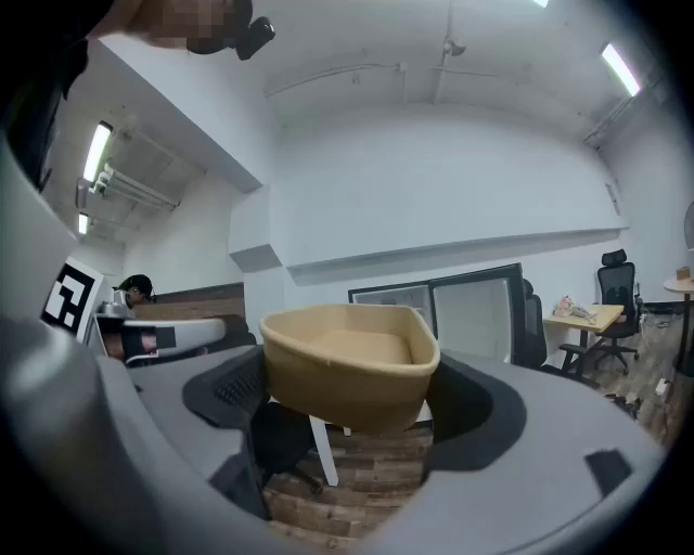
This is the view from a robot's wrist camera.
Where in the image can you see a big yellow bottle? big yellow bottle not visible
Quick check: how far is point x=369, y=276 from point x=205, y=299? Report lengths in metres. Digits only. 1.88
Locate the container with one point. x=348, y=364
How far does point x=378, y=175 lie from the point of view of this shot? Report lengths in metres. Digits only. 1.15
